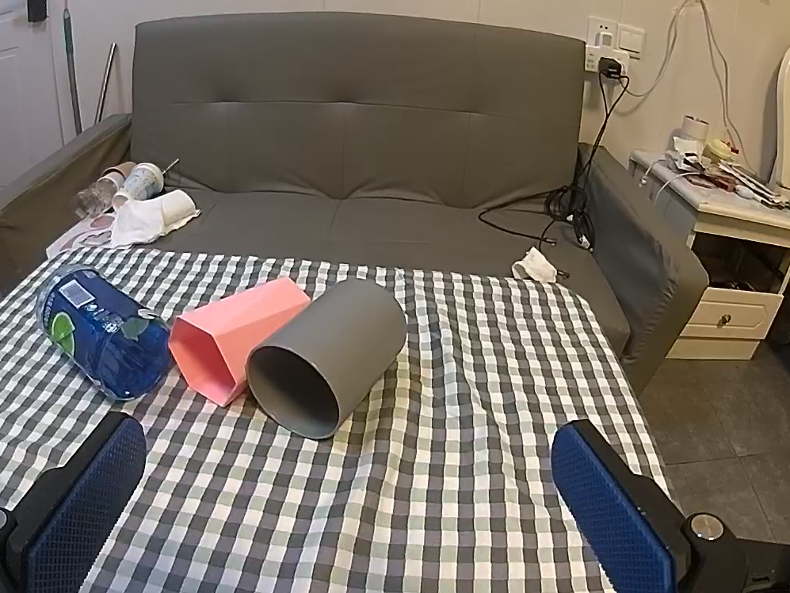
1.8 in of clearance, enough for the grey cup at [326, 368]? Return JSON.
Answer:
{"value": false}
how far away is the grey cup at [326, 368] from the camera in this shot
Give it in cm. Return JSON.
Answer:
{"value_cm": 27.1}
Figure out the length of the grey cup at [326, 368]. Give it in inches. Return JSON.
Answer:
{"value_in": 4.6}
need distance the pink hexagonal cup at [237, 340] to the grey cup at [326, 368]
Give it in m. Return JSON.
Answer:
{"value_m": 0.068}
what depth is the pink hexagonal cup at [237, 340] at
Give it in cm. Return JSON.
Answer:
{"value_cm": 30.5}
